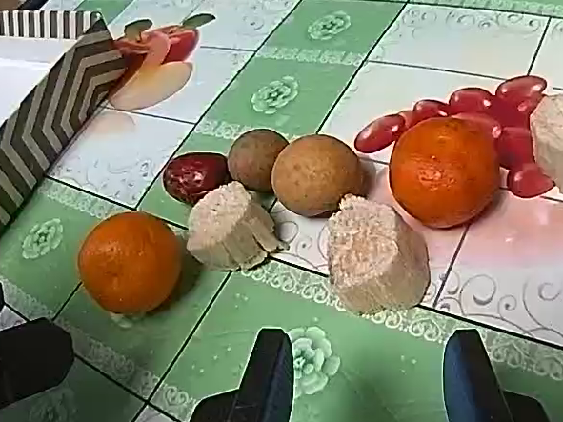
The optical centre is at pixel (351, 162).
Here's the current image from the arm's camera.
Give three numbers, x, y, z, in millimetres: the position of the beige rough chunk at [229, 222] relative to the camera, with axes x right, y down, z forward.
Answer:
(-40, 7, 180)
